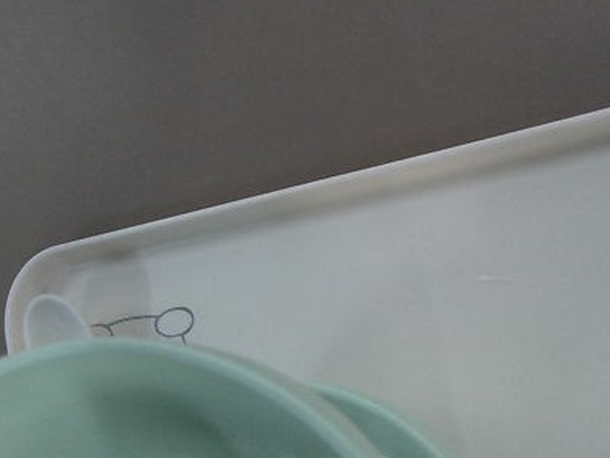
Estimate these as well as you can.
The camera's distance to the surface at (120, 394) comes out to 0.21m.
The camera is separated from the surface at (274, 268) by 0.30m.
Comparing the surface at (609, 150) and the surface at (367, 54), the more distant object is the surface at (367, 54).
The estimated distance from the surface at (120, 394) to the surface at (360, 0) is 0.17m.
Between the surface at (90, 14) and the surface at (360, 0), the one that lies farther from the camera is the surface at (90, 14).
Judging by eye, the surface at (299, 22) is 0.30m from the camera.
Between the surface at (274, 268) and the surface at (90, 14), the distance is 0.15m.
